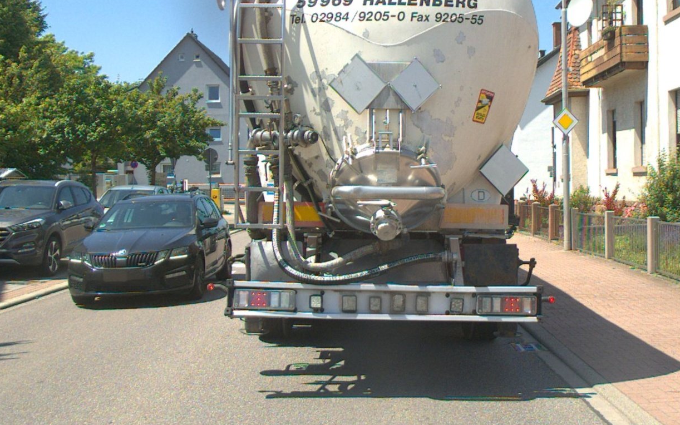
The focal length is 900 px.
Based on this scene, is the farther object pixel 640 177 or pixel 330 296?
pixel 640 177

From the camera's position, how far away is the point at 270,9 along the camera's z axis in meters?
6.73

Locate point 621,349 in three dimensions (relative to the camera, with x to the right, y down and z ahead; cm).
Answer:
(265, 123, 835)

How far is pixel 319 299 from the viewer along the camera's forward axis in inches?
256

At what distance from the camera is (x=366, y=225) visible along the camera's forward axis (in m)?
7.11

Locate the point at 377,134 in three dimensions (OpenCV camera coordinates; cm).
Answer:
(27, -54, 651)

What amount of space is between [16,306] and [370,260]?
24.7 ft

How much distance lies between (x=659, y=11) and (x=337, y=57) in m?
17.7

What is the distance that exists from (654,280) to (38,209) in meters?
10.4

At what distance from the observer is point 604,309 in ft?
35.2

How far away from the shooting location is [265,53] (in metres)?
6.85

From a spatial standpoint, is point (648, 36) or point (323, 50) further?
point (648, 36)

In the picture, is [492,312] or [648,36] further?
[648,36]

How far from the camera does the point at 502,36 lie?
264 inches

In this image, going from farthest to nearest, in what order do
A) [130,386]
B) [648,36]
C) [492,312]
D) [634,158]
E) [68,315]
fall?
[634,158], [648,36], [68,315], [130,386], [492,312]

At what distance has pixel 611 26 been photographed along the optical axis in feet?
76.8

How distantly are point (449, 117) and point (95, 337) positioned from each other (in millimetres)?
4947

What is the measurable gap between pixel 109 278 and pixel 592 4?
768 inches

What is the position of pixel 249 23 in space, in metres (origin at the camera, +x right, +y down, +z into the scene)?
(-0.69, -1.37, 6.87)

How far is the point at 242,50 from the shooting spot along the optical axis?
22.6 feet

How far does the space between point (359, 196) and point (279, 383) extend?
145 centimetres

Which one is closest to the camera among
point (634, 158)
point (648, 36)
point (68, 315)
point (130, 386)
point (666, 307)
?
point (130, 386)

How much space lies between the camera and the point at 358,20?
652 centimetres
